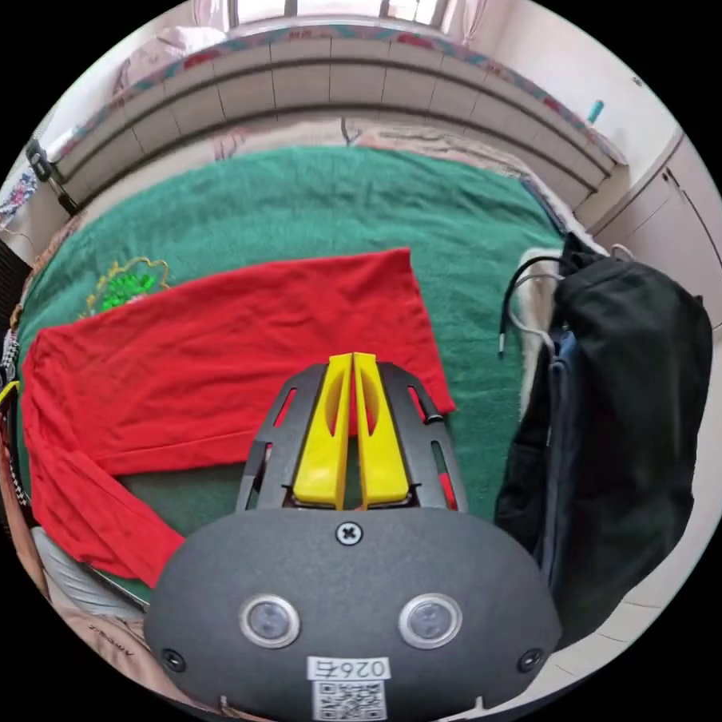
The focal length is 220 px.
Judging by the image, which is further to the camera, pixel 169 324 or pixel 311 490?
pixel 169 324

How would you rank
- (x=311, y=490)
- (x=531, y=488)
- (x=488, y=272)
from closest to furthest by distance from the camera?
1. (x=311, y=490)
2. (x=531, y=488)
3. (x=488, y=272)

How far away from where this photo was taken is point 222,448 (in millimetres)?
193

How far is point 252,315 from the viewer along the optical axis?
23.1cm

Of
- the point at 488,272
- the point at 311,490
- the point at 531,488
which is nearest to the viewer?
the point at 311,490

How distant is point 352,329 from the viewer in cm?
24.0

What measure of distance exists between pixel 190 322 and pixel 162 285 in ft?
0.342

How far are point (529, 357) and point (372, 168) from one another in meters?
0.393

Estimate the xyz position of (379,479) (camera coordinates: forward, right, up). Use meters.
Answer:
(0.063, 0.006, -0.036)

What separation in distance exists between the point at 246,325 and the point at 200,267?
0.131m

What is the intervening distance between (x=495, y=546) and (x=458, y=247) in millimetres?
348

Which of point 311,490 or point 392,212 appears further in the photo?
point 392,212

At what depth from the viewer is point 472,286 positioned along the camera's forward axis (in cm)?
27.8

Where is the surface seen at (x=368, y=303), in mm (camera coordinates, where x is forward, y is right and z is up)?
(249, 9, 64)

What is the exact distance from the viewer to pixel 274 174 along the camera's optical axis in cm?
29.4

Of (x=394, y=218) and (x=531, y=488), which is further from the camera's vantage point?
(x=394, y=218)

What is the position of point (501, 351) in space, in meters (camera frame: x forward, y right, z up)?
(0.259, 0.180, 0.012)

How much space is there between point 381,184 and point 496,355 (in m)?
0.319

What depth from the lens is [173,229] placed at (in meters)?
0.264

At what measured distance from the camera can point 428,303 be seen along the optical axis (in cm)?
26.3

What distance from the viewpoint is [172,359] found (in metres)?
0.211

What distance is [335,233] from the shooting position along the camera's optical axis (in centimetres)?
27.6

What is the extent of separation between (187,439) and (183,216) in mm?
369
